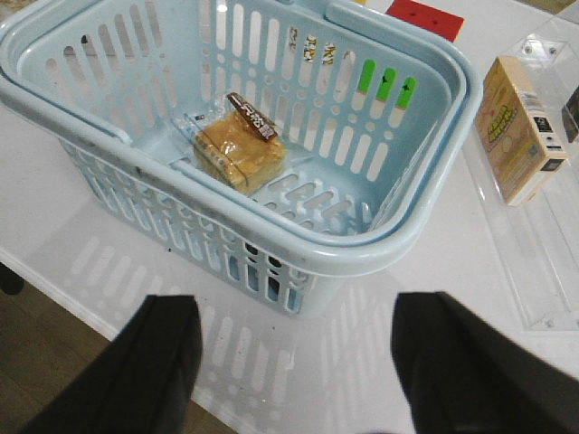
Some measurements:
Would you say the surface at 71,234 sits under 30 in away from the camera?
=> yes
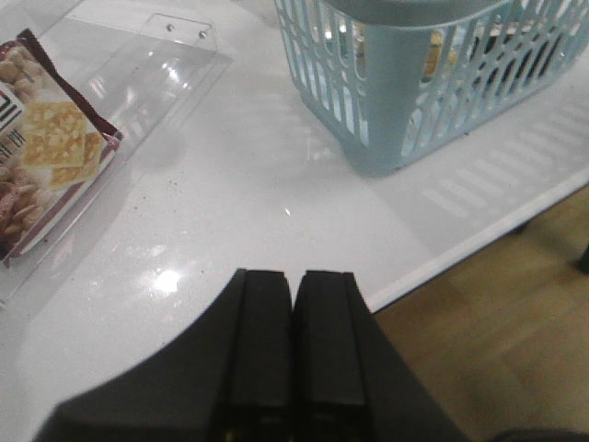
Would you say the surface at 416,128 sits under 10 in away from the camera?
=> no
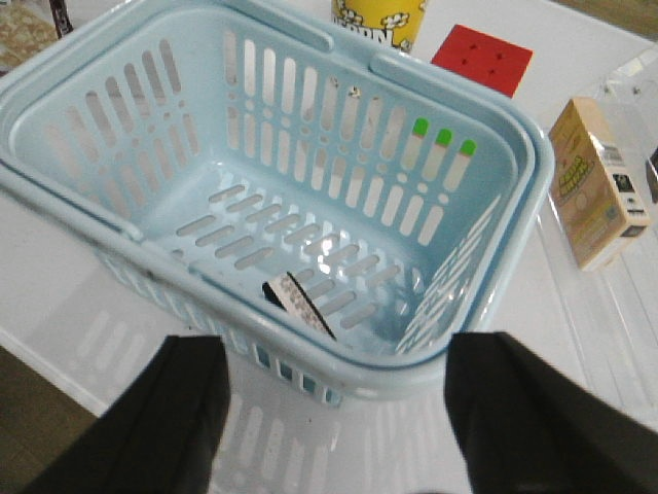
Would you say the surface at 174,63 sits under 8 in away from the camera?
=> no
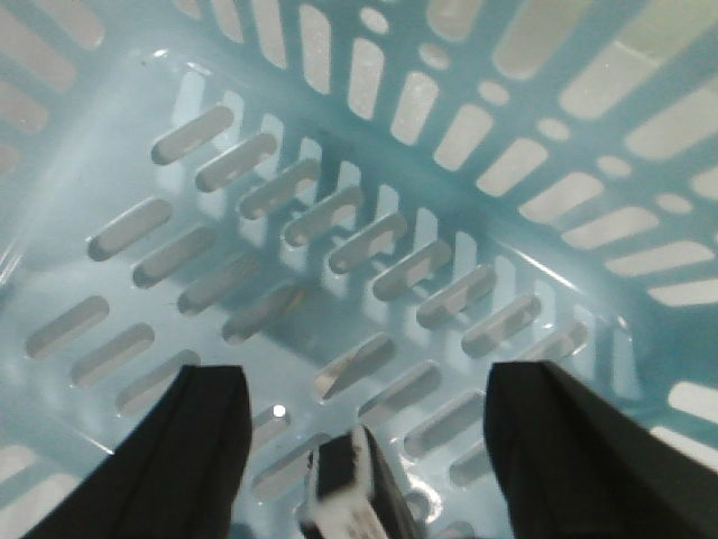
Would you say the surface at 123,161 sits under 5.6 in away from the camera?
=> no
